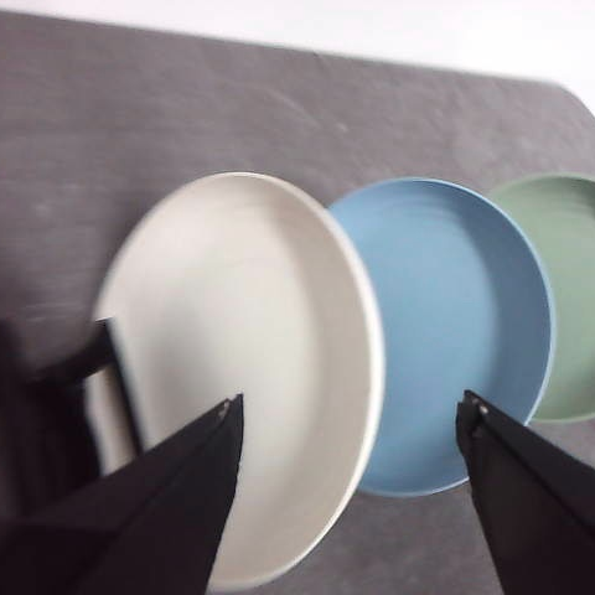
The lateral offset of the blue plate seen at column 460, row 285 from the gripper fingertips is 2.7 inches to the right.
In camera coordinates, the blue plate has a depth of 14.1 inches.
